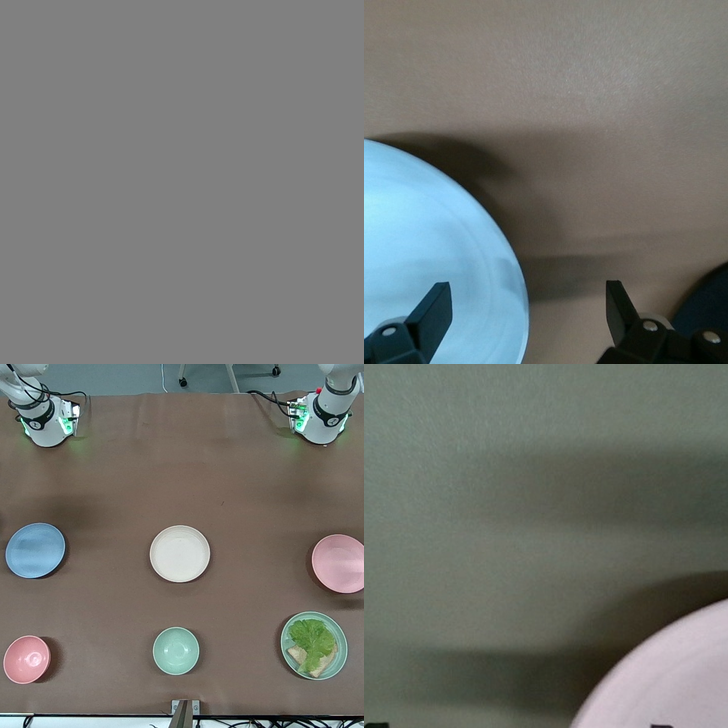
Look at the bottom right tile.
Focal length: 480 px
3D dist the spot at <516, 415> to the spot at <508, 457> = 0.7 inches
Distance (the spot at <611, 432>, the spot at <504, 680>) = 4.7 inches
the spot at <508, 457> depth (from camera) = 7.7 inches
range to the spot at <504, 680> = 8.4 inches
